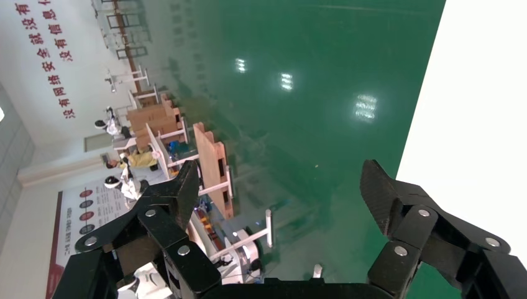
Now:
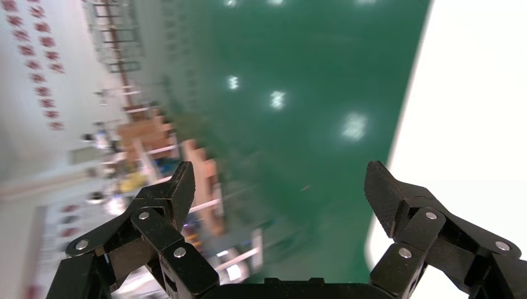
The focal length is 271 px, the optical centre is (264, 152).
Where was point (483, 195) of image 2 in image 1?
out of view
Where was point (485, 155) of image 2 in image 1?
out of view
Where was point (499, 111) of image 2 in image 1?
out of view
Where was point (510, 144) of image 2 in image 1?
out of view
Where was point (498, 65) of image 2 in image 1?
out of view
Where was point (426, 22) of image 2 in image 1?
out of view
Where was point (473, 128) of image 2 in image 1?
out of view
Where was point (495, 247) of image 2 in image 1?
on the gripper
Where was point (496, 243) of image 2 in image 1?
on the gripper
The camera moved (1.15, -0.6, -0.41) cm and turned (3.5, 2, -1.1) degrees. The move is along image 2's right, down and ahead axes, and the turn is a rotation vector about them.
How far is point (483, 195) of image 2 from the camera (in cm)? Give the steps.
In image 1: out of view, so can't triangulate
Depth by eye ≈ 23.9 cm
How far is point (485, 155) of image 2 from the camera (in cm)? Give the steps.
In image 1: out of view, so can't triangulate
Depth by eye ≈ 23.1 cm
